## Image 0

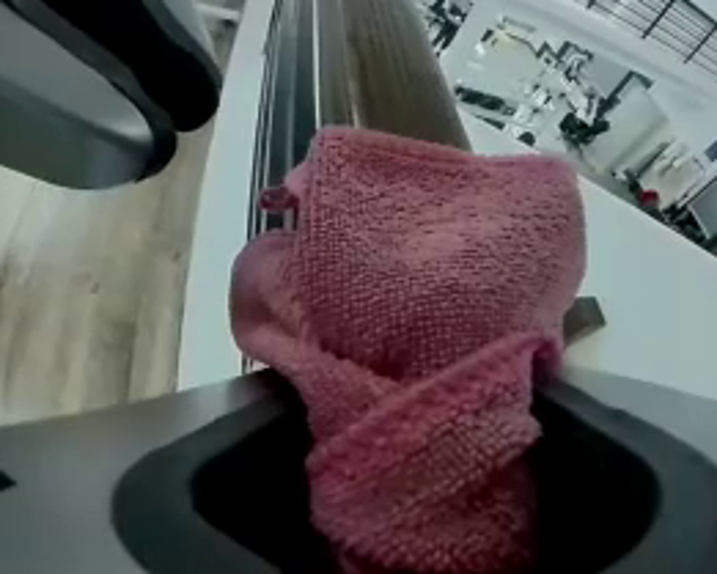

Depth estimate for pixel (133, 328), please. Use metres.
1.14
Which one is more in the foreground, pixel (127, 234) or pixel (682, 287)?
pixel (127, 234)
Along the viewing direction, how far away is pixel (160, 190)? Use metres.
1.34
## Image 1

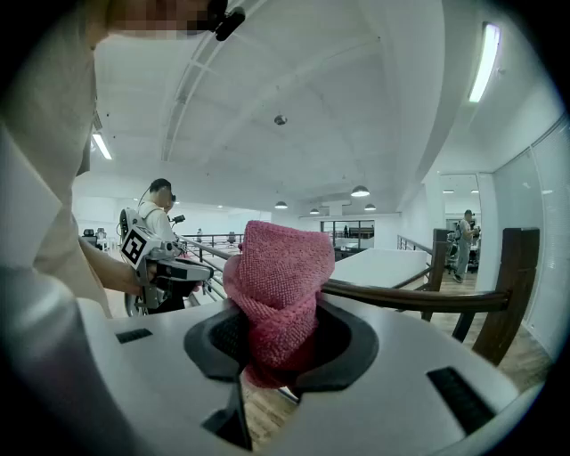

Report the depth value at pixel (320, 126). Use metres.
2.95
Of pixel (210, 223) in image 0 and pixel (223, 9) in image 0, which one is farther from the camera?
pixel (223, 9) in image 0
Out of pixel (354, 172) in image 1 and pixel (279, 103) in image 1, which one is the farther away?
pixel (354, 172) in image 1
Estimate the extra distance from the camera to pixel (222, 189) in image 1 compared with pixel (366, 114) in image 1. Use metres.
2.79
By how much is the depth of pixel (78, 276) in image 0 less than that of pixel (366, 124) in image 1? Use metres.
1.44
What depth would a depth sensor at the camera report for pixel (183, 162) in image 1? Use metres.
3.90
